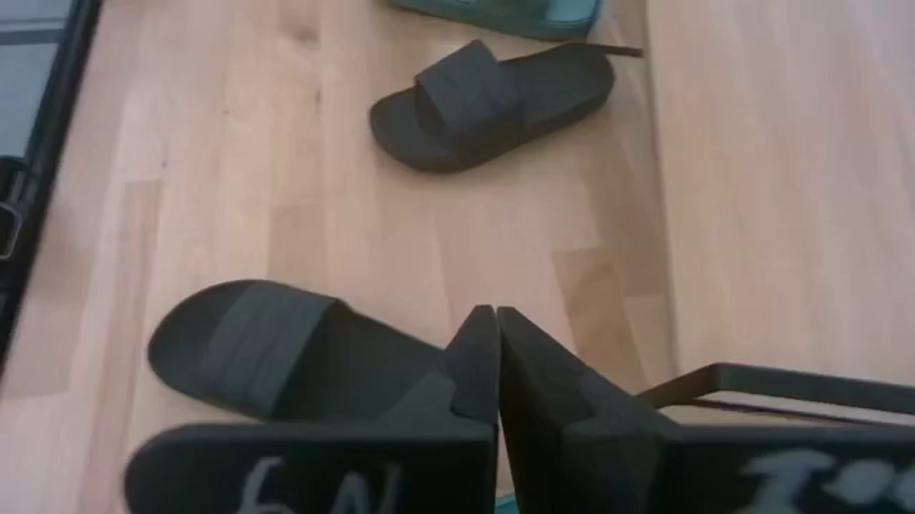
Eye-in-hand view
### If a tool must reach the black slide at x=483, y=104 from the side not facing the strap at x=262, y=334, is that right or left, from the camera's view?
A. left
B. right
B. right

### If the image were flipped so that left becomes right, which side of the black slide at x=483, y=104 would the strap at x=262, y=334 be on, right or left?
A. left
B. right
B. right

